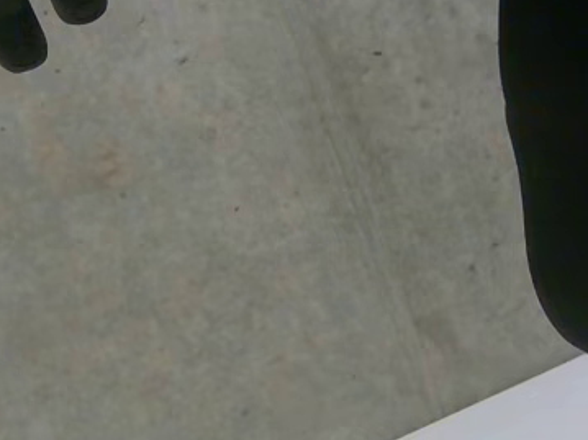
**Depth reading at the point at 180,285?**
70.2 cm.

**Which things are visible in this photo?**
The photo shows a mottled grey surface with a faint diagonal line, two dark rounded tips, a large black shape and a pale area in a lower corner.

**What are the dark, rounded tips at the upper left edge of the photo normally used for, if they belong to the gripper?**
Gripper fingers are normally used for grasping and holding objects.

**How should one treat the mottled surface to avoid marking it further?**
Avoid scraping or dragging across it.

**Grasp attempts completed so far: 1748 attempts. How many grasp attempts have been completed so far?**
A total of 1748 grasp attempts have been completed so far.

